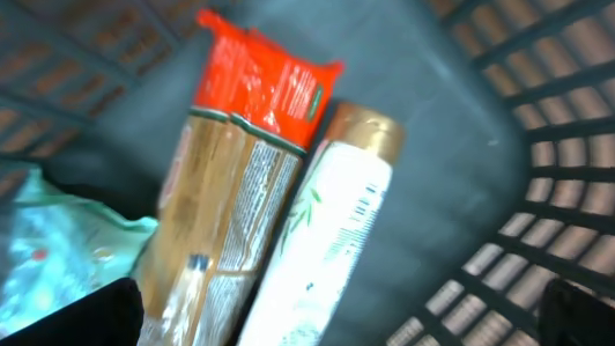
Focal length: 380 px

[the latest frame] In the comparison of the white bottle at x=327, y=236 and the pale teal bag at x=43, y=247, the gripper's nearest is the white bottle.
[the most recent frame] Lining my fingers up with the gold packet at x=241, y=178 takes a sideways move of 5.1 cm left.
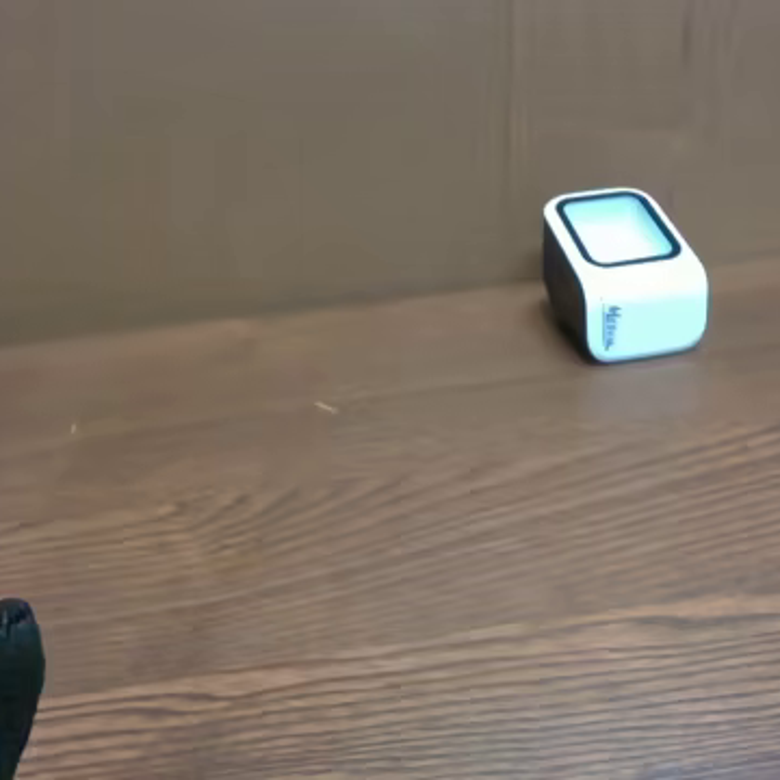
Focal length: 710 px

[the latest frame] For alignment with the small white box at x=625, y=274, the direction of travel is right.
